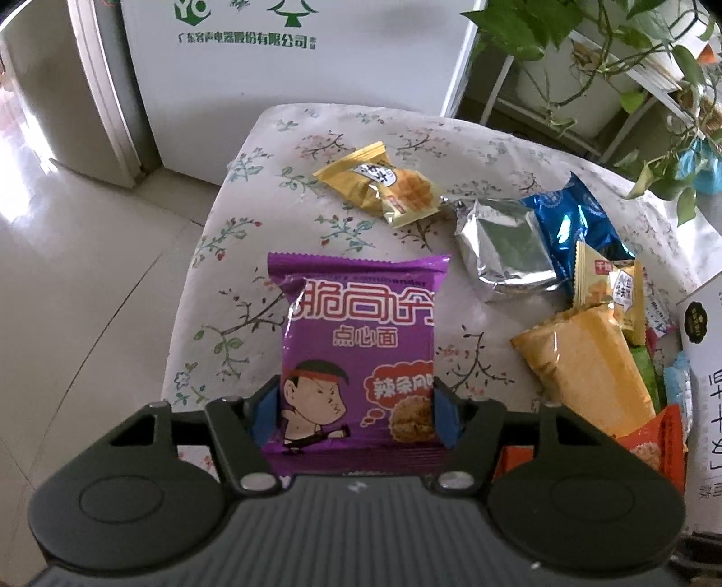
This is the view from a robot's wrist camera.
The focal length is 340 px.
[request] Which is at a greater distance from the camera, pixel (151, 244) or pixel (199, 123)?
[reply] Pixel (151, 244).
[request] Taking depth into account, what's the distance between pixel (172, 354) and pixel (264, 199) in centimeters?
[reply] Roughly 12.0 centimetres.
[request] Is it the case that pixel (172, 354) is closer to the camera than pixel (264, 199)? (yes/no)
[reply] Yes.
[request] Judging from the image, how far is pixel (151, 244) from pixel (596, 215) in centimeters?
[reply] Roughly 62.5 centimetres.
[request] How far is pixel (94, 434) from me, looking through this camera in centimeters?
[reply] Roughly 35.3 centimetres.
